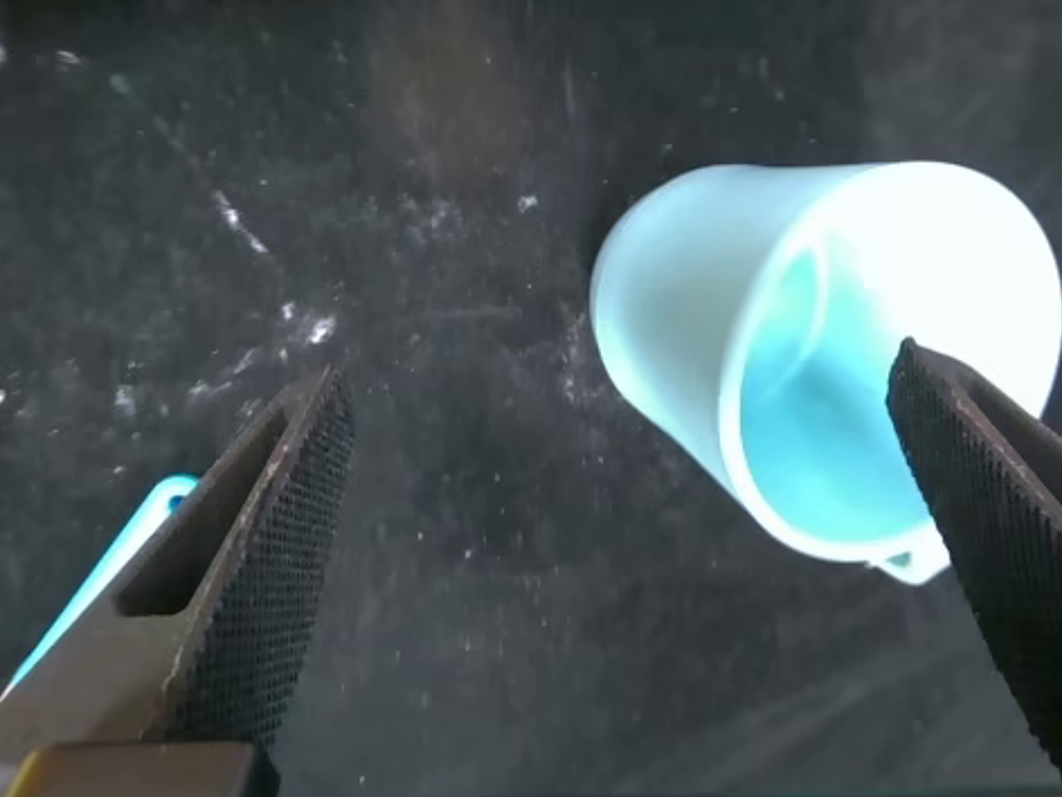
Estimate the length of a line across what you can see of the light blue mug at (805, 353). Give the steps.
Real span: about 6.7 cm
Opposite edges: (726, 487), (920, 163)
Span in the image = sqrt((920 - 726)^2 + (487 - 163)^2) = 378 px
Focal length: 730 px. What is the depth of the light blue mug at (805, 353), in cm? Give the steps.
Depth = focal length * real span / span in the image = 730 * 6.7 / 378 = 12.9 cm
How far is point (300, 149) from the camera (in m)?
0.180
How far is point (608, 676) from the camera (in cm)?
26.5
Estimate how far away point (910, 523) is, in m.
0.155
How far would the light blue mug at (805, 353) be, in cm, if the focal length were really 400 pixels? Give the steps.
Depth = focal length * real span / span in the image = 400 * 6.7 / 378 = 7.1 cm
